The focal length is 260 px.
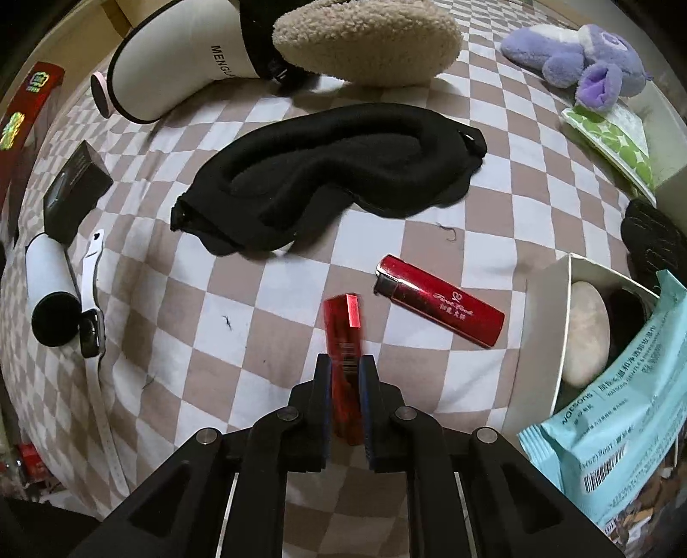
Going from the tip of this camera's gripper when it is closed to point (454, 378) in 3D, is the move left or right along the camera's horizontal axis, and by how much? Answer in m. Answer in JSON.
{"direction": "right", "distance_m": 0.061}

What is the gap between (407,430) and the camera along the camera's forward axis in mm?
69

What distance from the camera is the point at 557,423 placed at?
7.1 cm

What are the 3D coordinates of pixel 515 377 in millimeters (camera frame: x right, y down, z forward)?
(106, 52, 137)

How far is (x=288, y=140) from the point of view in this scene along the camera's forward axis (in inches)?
6.32

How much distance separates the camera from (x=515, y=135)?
6.65 inches

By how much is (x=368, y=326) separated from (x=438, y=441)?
0.089 m

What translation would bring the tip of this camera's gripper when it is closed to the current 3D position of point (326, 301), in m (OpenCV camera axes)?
(-0.012, -0.033, 0.017)

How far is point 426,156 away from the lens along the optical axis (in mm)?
148

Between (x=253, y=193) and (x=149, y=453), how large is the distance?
0.211 m

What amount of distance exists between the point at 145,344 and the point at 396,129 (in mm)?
242

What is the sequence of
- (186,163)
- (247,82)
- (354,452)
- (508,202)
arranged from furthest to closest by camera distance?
(247,82) > (186,163) > (508,202) > (354,452)

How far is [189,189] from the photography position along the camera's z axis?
0.148 m

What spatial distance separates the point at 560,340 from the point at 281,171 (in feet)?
0.639

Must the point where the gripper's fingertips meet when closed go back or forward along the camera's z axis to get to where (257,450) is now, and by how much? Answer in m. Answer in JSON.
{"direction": "back", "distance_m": 0.071}

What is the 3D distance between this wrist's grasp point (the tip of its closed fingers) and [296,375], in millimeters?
35

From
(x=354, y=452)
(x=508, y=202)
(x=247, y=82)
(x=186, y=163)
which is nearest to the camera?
(x=354, y=452)

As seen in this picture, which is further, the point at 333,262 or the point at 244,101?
the point at 244,101

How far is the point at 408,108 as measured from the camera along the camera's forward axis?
0.501 feet

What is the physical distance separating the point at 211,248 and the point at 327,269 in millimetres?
84

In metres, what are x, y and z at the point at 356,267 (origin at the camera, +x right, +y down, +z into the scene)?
(0.006, -0.016, 0.154)

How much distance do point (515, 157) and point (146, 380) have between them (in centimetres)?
34.0

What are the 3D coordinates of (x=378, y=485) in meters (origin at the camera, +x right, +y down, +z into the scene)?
(0.019, 0.112, 0.127)

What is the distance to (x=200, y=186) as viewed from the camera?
0.147 meters

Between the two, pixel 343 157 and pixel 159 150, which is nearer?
pixel 343 157

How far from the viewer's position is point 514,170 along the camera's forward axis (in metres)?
0.162

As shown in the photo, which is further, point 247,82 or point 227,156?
point 247,82
